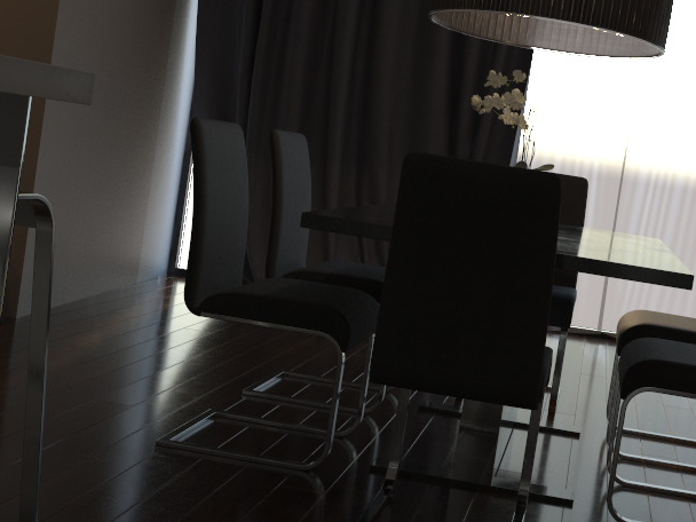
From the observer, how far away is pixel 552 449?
352 cm

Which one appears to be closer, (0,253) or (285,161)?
(0,253)

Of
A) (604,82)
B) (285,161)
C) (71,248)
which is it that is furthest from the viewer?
(604,82)

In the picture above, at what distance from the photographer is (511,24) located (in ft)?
10.5

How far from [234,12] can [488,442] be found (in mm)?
3833

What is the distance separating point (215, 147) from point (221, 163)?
0.06 meters

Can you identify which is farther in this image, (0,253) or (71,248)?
(71,248)

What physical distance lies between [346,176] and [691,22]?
227 cm

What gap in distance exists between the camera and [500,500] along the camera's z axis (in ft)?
9.63

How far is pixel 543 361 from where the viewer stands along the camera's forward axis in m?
2.35

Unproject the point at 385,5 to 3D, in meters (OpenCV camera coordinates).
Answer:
(0.21, -1.47, 5.80)

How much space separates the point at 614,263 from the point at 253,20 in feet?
12.8

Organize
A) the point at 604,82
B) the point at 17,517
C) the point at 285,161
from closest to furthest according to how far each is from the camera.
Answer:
the point at 17,517
the point at 285,161
the point at 604,82

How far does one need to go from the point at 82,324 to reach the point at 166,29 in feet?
6.07

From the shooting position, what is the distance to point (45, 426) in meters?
3.21

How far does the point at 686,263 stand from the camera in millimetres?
5885

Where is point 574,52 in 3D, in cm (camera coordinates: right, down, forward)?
(83, -77, 362)

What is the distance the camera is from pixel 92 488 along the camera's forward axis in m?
2.75

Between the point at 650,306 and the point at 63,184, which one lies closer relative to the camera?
the point at 63,184

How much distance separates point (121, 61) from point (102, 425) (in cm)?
247

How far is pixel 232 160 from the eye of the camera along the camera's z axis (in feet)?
10.7

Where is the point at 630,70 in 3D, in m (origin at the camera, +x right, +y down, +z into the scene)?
(1.68, -1.14, 5.83)

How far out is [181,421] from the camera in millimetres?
3397
